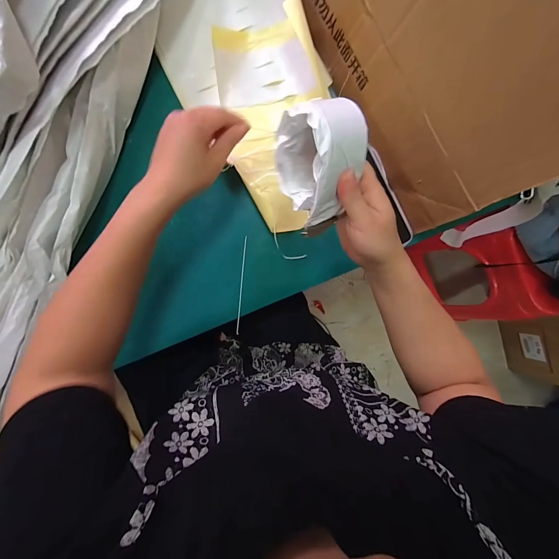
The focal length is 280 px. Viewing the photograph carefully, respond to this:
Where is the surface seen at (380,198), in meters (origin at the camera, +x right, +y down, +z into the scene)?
(0.096, -0.077, 0.269)

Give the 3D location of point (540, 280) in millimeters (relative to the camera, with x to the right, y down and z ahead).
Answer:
(662, 2, 722)

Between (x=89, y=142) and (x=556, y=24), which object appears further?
(x=89, y=142)

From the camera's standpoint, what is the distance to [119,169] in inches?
15.53

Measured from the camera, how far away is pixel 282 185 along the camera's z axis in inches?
12.08

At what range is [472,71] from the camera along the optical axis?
289 millimetres

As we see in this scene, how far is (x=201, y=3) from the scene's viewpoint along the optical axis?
38.5 cm

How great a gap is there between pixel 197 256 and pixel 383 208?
0.268 m

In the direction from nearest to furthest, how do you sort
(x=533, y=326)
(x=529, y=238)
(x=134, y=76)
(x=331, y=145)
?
(x=331, y=145), (x=134, y=76), (x=529, y=238), (x=533, y=326)

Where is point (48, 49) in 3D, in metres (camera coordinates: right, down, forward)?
(-0.246, -0.245, 0.303)

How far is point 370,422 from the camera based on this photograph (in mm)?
250

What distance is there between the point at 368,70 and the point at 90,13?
33.5 centimetres

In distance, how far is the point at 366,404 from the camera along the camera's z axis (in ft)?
0.898

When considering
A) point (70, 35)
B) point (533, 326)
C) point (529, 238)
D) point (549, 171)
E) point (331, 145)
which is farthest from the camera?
point (533, 326)

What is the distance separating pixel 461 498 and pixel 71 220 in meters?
0.454

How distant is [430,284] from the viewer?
106.4cm

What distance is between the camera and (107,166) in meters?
0.373

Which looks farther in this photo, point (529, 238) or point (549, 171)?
point (529, 238)

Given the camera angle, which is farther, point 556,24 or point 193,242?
point 193,242

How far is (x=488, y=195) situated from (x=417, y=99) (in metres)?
0.140

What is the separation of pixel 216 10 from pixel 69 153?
27.6cm

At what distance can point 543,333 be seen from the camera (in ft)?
3.505

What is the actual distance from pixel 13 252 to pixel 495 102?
21.97 inches
